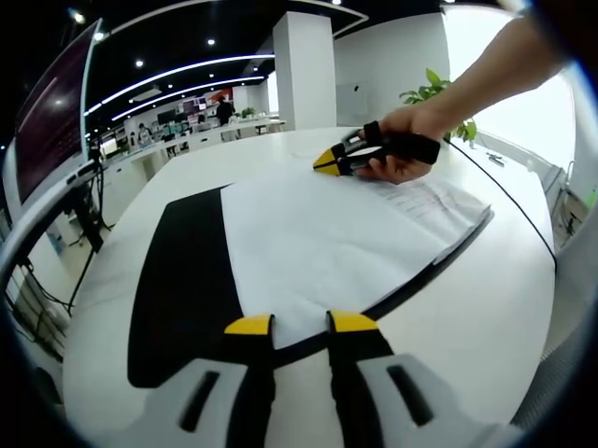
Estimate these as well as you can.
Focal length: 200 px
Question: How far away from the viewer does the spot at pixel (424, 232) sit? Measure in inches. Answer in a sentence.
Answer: Looking through the camera, the spot at pixel (424, 232) is about 6.8 inches away.

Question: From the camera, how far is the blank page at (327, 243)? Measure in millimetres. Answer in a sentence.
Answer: In this image, the depth of the blank page at (327, 243) is roughly 180 millimetres.

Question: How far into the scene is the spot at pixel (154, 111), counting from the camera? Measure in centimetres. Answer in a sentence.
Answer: The spot at pixel (154, 111) appears at a camera distance of 438.8 centimetres.

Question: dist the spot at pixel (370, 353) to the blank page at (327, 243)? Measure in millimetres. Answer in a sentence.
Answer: The estimated distance from the blank page at (327, 243) to the spot at pixel (370, 353) is 121 millimetres.

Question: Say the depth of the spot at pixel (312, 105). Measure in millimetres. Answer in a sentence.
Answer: From the viewpoint of this photo, the spot at pixel (312, 105) is 2513 millimetres away.

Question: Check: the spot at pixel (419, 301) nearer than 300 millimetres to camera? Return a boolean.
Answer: true

